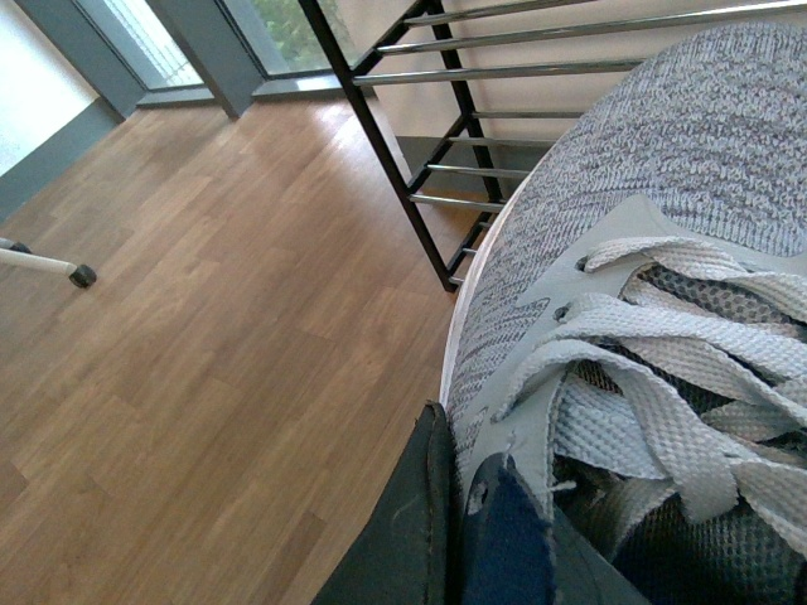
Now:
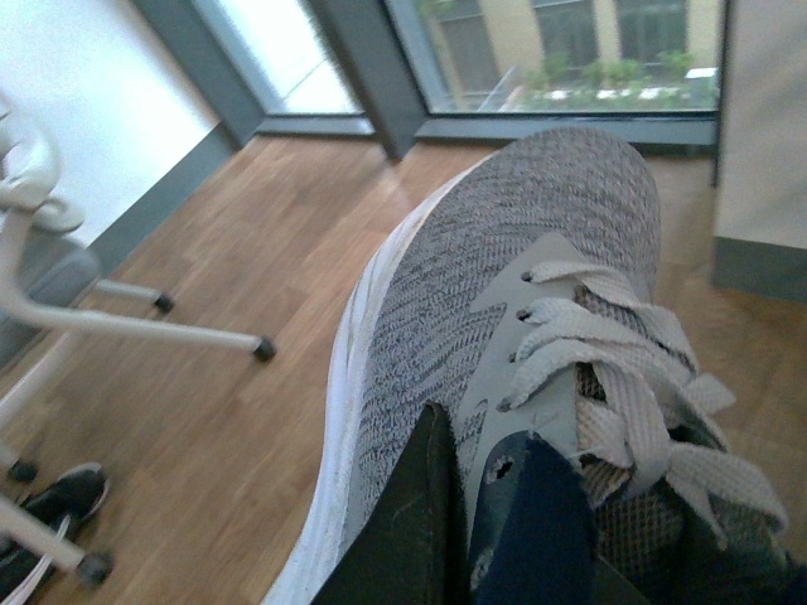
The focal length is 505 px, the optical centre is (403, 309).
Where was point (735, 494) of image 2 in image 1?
on the gripper
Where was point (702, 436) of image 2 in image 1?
on the gripper
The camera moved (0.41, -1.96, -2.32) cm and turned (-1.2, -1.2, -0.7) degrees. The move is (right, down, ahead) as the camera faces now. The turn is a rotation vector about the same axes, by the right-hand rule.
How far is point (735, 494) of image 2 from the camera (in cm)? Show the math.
In image 1: it moves with the camera, so can't triangulate
Estimated depth ≈ 7.6 cm
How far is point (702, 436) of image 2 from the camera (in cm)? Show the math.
In image 1: it moves with the camera, so can't triangulate
Estimated depth ≈ 8.0 cm
